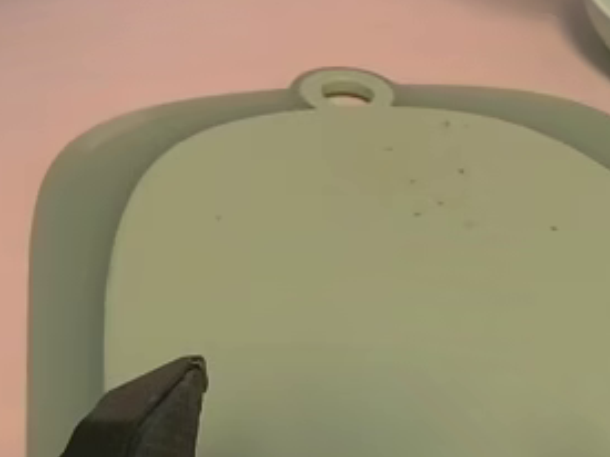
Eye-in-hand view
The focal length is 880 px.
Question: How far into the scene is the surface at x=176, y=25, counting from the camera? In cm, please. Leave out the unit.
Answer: 35.8

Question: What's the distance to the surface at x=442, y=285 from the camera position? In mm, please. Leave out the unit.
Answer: 234

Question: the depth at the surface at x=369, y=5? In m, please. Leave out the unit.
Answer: 0.392

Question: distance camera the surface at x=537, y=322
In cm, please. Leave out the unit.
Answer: 22.4

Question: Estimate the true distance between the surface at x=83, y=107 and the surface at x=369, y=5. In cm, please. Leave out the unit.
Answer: 14.7

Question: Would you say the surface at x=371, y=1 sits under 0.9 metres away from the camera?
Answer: yes

